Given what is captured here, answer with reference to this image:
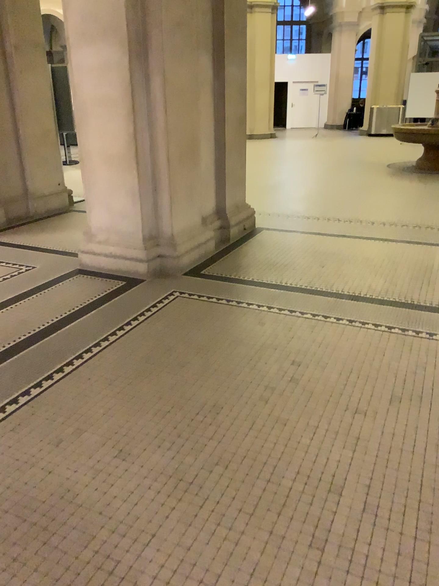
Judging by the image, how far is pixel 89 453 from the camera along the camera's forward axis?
201 centimetres

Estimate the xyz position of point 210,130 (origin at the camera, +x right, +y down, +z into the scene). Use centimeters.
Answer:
(-8, -143, 446)

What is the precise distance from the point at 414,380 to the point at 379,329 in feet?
1.89

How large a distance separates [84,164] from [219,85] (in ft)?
4.91

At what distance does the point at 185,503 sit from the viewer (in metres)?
1.75

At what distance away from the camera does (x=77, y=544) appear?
1.59m

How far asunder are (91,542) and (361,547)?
88cm

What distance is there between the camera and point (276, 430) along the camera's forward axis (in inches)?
84.1

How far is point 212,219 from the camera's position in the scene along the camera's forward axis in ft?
15.7

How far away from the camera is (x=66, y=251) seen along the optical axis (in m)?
4.72

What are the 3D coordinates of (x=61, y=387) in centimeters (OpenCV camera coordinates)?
(-80, 51, 249)

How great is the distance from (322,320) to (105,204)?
205 centimetres

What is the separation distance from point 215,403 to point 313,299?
1431mm

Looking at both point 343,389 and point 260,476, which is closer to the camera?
point 260,476

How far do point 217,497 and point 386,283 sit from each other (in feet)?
8.23

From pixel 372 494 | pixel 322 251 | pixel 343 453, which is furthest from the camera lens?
pixel 322 251

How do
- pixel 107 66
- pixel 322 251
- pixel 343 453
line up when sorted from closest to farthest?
pixel 343 453, pixel 107 66, pixel 322 251

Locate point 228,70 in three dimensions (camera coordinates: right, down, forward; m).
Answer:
(0.10, -2.05, 4.63)

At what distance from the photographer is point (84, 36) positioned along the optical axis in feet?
11.9

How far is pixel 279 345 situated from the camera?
113 inches

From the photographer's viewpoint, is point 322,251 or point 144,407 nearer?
point 144,407

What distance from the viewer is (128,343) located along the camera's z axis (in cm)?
292

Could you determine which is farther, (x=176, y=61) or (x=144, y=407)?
(x=176, y=61)
